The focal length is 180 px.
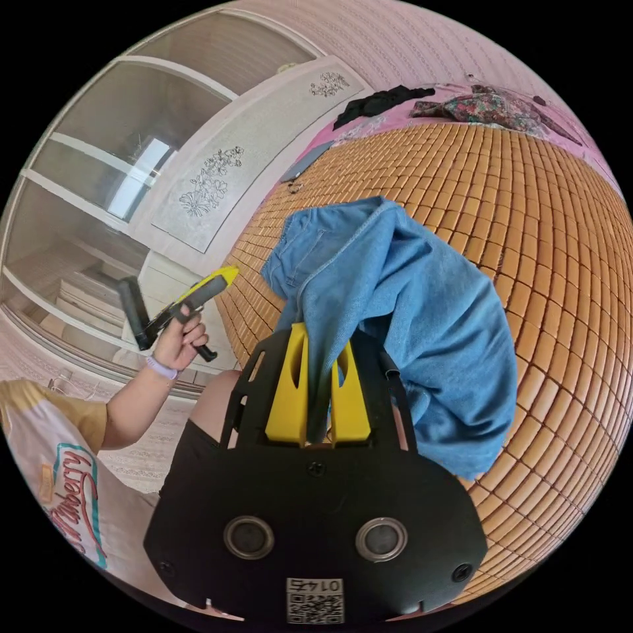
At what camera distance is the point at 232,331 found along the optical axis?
47.9 cm

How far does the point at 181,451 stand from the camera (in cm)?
27.2

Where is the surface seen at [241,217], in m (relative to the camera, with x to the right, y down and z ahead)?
(-0.387, -0.538, 0.811)

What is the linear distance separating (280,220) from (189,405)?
58.01 inches

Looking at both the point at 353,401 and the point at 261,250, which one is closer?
the point at 353,401

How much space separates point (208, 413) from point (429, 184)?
0.63m

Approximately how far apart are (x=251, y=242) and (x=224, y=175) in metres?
0.46

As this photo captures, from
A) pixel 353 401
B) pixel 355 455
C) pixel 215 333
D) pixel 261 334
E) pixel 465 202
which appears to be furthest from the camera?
pixel 215 333

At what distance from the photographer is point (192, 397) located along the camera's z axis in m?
1.26

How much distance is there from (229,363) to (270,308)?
3.980 ft

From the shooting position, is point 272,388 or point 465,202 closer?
point 272,388

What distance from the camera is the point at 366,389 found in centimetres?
7.3

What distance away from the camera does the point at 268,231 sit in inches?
23.12

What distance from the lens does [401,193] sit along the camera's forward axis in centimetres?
26.8

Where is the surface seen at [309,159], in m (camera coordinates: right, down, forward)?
(-0.036, -0.747, 0.656)

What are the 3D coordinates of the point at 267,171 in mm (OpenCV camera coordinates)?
(-262, -788, 757)

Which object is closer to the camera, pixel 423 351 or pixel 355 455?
pixel 355 455

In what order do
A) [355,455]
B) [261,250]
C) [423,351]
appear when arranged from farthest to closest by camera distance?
[261,250], [423,351], [355,455]

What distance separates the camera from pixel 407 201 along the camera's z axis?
25.5 cm

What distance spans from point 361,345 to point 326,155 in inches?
33.55

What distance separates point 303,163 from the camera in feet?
2.21

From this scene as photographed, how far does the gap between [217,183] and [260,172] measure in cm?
22.4

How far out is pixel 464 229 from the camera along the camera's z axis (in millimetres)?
184
